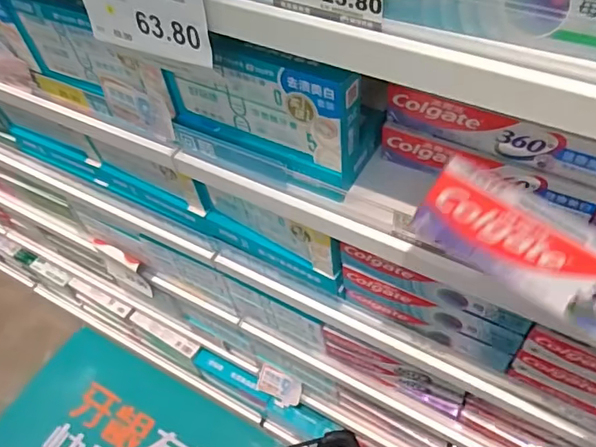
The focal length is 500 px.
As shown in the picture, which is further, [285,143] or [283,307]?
[283,307]

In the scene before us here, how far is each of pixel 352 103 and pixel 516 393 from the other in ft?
1.430

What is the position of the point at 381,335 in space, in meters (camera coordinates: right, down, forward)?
(0.121, 0.162, 0.724)

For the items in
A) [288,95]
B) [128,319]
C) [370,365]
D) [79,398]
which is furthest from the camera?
[79,398]

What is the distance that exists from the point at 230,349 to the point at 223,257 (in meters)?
0.459

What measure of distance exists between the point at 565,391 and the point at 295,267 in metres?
0.364

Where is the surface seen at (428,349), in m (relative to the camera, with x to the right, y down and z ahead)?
(0.174, 0.168, 0.665)

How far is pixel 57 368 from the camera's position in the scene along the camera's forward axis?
1.589m

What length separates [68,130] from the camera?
792 millimetres

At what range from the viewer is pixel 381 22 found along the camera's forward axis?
0.349 metres

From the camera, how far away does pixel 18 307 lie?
1.885 metres

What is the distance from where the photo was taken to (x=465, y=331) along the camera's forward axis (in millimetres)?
600

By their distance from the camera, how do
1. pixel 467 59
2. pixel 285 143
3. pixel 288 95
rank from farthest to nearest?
pixel 285 143 → pixel 288 95 → pixel 467 59

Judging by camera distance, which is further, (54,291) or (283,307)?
(54,291)

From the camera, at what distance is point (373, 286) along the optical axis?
637 mm

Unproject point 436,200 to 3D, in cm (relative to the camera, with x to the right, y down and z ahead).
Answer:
(9.7, -1.6, 34.7)

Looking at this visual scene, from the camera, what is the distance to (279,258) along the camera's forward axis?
706 mm

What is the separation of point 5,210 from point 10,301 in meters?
0.657

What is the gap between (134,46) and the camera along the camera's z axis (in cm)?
46.5

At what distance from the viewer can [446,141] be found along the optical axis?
52.1 centimetres

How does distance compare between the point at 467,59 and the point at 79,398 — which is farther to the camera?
the point at 79,398

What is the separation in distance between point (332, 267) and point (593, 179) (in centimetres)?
30.8

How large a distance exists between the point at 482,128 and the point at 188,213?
0.451 metres
